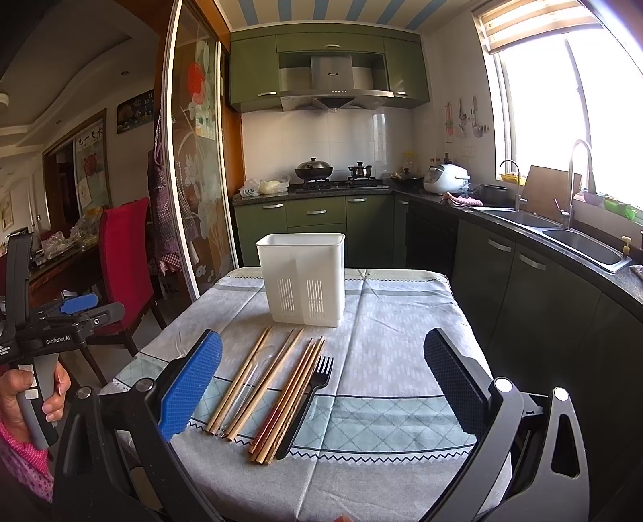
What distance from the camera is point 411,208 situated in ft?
5.163

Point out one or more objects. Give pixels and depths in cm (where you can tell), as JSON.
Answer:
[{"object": "white slotted utensil holder", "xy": [304, 277], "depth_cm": 40.6}, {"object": "black plastic fork", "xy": [312, 398], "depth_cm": 29.2}, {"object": "clothed table", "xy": [382, 341], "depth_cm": 38.7}, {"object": "clear plastic spoon", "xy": [251, 386]}, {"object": "red chair", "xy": [125, 265], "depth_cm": 92.5}]

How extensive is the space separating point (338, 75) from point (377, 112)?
0.605 metres

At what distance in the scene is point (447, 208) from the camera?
1110mm

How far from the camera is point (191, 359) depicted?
85 millimetres

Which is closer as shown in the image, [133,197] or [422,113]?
[422,113]

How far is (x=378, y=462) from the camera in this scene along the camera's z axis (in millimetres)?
197

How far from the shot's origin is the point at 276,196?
1826 mm

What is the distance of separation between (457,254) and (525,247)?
0.474m

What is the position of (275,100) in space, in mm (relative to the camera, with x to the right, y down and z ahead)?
(-375, -1402, 1749)

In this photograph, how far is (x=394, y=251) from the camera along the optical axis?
2.066 meters

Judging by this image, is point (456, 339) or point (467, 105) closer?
point (456, 339)

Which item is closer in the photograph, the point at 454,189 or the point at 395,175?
the point at 454,189

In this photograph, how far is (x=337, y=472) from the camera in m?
0.191

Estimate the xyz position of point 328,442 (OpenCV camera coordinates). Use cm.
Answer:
(1.1, 20.1, 22.9)

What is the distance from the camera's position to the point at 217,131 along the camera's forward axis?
1.482m

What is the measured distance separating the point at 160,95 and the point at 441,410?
5.957ft

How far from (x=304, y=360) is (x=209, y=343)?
0.286m
